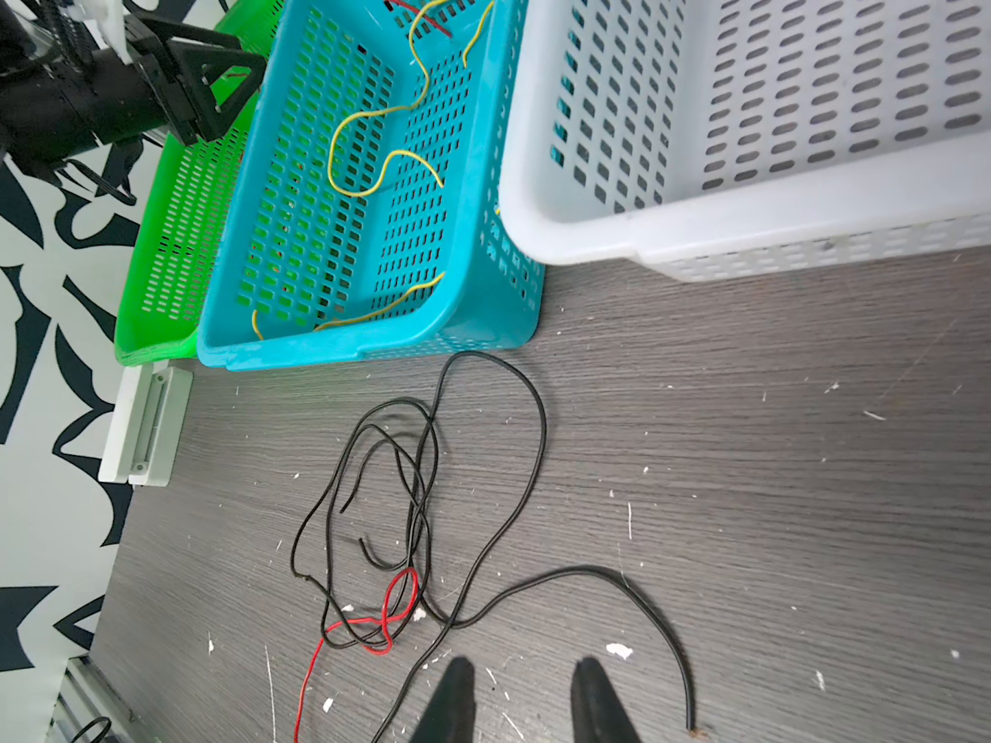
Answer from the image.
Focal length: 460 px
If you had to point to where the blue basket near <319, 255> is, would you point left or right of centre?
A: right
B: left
B

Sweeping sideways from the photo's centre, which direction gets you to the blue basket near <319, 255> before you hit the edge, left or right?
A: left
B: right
A

